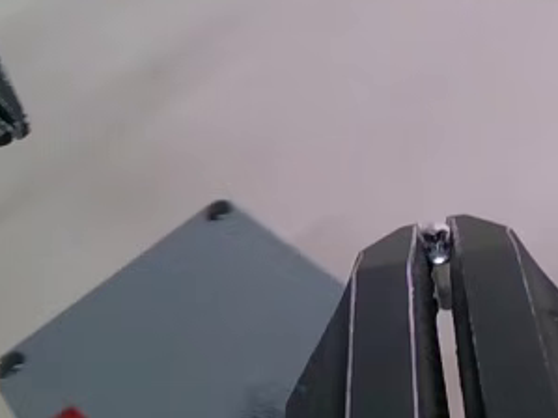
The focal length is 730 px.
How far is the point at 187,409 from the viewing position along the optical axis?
149 millimetres

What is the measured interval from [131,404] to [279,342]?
32 mm

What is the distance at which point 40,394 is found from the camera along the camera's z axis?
0.161m

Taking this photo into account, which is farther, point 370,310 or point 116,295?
point 116,295

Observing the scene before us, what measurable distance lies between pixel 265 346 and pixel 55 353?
0.157 ft

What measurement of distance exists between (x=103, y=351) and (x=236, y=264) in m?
0.034

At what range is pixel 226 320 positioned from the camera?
0.534ft

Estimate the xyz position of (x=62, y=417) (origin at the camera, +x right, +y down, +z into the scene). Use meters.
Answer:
(-0.043, 0.042, 0.156)

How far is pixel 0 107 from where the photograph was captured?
0.606 ft

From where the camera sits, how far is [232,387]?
0.150 metres

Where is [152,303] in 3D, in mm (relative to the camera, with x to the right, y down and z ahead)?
(-28, 21, 172)

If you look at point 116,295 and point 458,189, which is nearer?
point 116,295

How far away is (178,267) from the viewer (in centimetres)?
17.8

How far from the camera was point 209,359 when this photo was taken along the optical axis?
0.156m

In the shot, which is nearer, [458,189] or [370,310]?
[370,310]

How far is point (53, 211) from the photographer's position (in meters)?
0.295

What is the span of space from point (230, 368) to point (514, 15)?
0.235 meters

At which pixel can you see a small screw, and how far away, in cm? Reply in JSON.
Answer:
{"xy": [433, 241], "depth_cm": 9.8}
